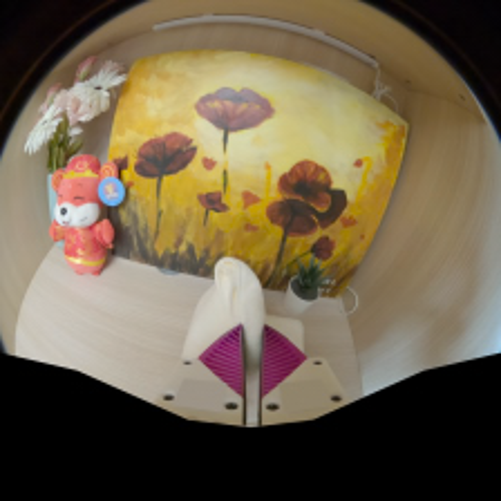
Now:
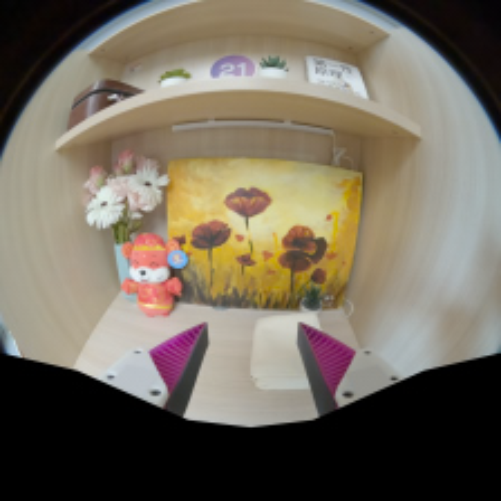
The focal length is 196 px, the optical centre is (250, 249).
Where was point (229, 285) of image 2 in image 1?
[182, 238]
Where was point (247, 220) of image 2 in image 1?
[226, 136]
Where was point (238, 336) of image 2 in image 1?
[186, 322]
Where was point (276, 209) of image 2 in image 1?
[278, 126]
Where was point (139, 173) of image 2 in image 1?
[94, 78]
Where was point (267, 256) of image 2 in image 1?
[249, 200]
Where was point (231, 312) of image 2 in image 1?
[182, 279]
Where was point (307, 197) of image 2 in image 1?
[332, 124]
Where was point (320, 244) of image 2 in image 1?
[337, 200]
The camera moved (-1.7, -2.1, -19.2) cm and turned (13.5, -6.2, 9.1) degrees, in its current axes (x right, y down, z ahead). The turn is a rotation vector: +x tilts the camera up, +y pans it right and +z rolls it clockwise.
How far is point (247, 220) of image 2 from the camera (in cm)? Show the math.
Same point in image 1: (226, 136)
Lens distortion: too large to triangulate
Depth by eye ~ 45.8 cm
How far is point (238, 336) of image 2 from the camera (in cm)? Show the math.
Same point in image 1: (186, 322)
Lens distortion: too large to triangulate
Depth by eye ~ 44.8 cm
